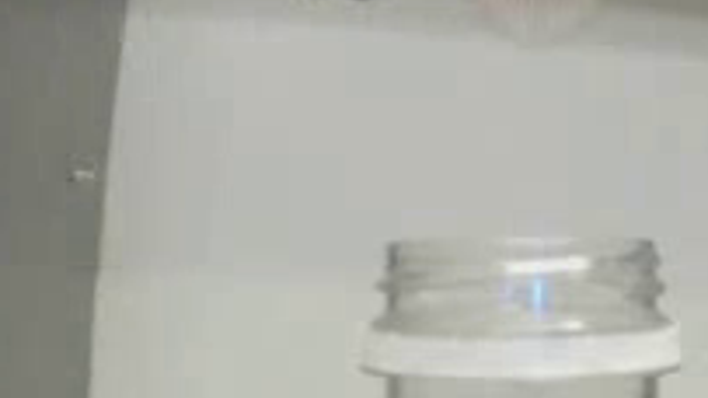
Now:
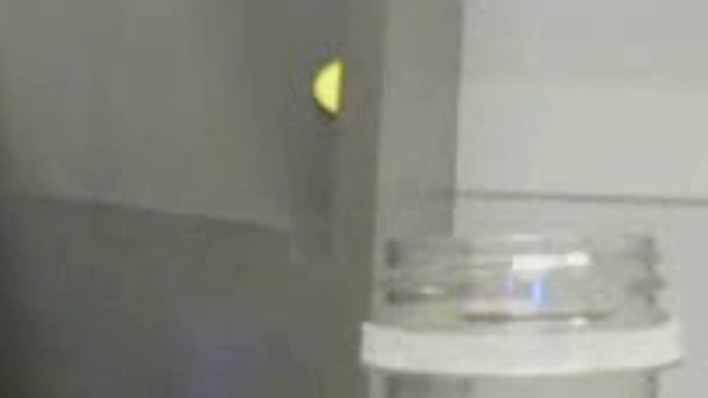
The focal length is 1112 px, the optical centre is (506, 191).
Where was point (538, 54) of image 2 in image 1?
[205, 237]
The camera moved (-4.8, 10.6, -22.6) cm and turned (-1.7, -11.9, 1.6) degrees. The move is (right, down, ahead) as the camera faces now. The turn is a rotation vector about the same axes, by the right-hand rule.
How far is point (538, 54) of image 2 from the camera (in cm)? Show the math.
Match in image 1: (205, 237)
Lens distortion: too large to triangulate
Depth ≈ 68.4 cm
